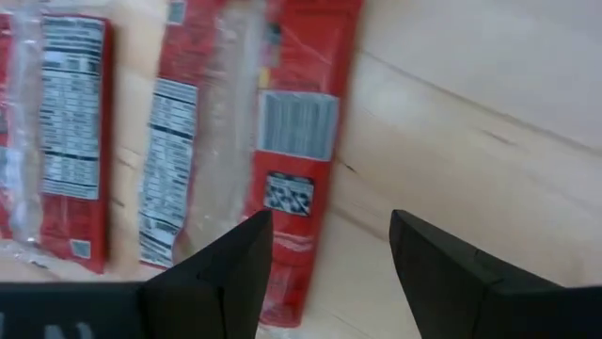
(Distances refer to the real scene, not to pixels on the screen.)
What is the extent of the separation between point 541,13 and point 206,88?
0.450ft

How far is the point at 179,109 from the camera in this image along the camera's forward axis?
151mm

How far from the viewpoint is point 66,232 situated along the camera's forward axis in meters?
0.193

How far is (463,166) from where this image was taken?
0.119 metres

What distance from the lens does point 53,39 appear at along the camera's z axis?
0.586 ft

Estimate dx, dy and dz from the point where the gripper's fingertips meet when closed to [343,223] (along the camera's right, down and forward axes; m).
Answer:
(0.009, 0.006, 0.031)

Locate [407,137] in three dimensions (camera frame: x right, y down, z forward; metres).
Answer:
(0.044, -0.014, 0.127)

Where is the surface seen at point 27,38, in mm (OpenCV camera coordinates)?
(-168, -81, 184)

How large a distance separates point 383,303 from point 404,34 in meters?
0.116

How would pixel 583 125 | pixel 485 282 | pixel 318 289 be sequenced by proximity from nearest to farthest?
pixel 485 282 → pixel 583 125 → pixel 318 289

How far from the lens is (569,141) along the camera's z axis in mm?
105

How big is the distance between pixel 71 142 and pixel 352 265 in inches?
7.16

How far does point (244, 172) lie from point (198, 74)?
0.053 meters

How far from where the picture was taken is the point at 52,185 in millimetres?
191

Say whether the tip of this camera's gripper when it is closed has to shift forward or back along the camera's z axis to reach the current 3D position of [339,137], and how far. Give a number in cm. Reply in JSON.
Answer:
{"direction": "forward", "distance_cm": 3.1}

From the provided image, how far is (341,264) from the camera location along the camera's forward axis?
5.56 inches

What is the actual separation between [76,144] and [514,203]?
0.232 m

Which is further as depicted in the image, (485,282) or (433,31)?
(433,31)

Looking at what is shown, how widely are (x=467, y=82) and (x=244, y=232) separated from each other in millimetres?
101

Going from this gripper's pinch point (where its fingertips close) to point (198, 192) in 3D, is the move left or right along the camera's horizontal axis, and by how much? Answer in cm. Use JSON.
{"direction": "left", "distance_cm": 6.2}

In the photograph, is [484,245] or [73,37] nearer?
[484,245]

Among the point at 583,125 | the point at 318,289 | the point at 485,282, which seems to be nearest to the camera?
the point at 485,282

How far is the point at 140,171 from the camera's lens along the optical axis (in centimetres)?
18.9

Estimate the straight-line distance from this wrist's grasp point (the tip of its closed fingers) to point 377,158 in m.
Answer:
0.040

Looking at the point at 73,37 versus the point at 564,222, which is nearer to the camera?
the point at 564,222

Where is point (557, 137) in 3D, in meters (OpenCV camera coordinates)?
(0.090, -0.012, 0.106)

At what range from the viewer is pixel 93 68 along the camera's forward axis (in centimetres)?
17.7
